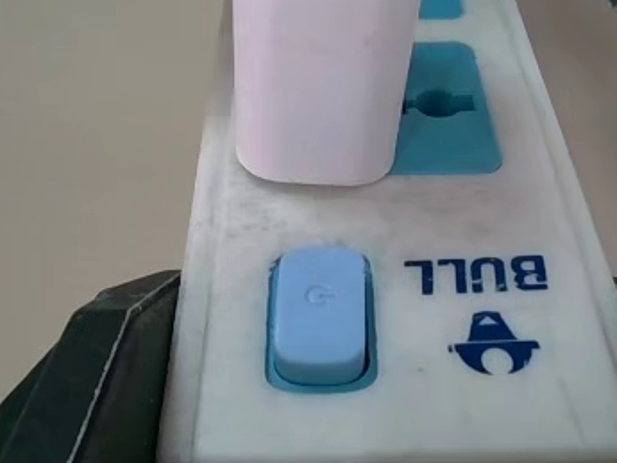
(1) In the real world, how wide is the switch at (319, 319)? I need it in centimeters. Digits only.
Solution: 1.1
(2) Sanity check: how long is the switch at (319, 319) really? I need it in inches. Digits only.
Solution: 0.7
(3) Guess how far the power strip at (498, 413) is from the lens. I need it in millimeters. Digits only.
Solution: 77
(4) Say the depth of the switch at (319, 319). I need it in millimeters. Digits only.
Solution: 81
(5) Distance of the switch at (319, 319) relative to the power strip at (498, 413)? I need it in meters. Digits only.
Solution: 0.022
